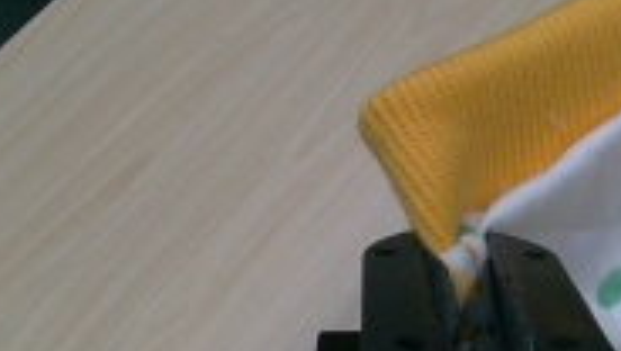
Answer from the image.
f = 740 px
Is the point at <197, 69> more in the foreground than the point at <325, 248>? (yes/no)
no
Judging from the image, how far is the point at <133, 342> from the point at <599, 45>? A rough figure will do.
The point at <133, 342> and the point at <599, 45> are 8 inches apart.
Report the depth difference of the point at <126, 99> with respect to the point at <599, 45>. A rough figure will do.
Seen from the camera, the point at <126, 99> lies further off than the point at <599, 45> by about 9 inches.
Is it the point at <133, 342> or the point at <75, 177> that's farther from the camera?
Between the point at <75, 177> and the point at <133, 342>, the one that lies farther from the camera is the point at <75, 177>.
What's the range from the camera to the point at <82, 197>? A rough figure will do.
The z-distance from the camera to the point at <82, 197> is 12 inches.
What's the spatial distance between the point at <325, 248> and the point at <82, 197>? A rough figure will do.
The distance separating the point at <325, 248> and the point at <82, 197> is roughly 4 inches.
